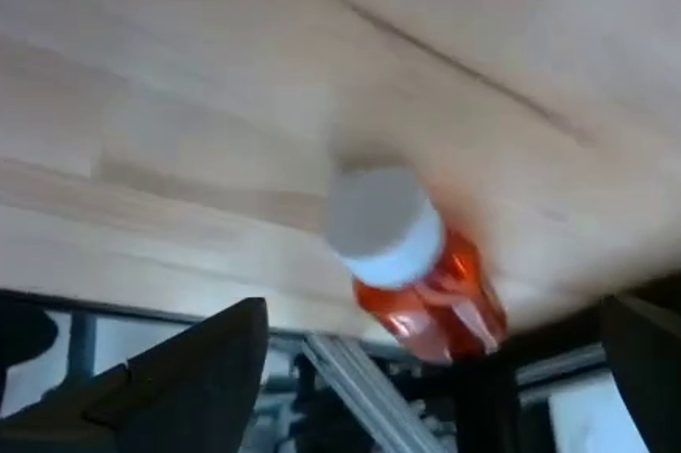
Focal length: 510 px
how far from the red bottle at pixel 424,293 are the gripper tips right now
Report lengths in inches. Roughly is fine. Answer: 2 inches.
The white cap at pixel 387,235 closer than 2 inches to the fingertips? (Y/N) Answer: Y.
